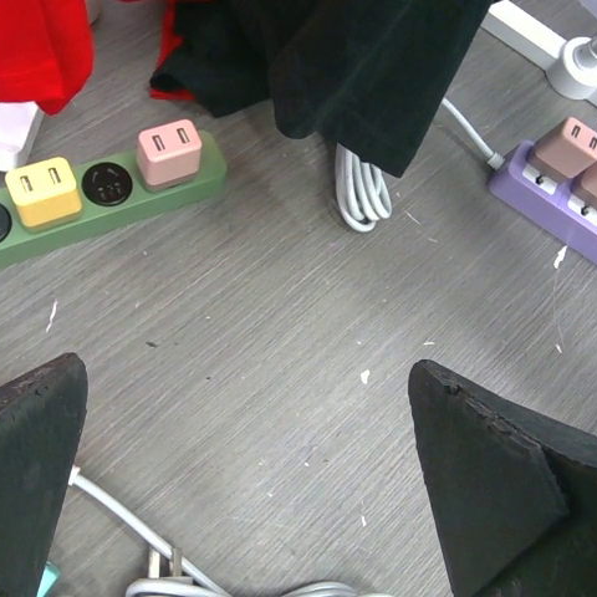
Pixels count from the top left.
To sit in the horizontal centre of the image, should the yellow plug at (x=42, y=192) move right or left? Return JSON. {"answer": "right"}
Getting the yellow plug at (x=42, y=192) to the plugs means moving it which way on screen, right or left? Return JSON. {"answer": "right"}
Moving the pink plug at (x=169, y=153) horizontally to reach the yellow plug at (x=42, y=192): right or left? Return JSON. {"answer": "left"}
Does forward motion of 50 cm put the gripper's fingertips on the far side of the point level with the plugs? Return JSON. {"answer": true}
